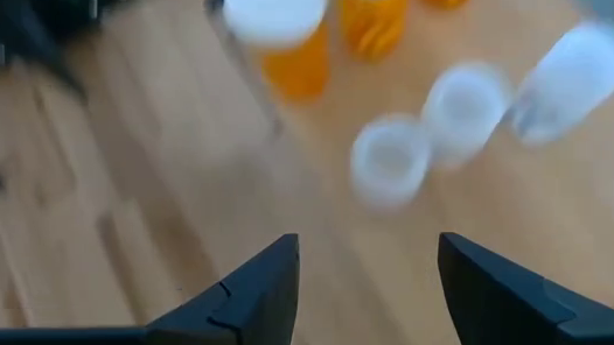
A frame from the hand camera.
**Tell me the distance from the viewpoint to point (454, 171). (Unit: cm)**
20.1 cm

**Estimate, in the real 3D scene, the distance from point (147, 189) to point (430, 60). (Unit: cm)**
29.4 cm

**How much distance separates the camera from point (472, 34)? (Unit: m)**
0.222 m

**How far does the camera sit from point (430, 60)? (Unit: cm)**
22.2 cm

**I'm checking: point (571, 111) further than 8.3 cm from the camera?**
yes

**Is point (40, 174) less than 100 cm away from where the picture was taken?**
yes

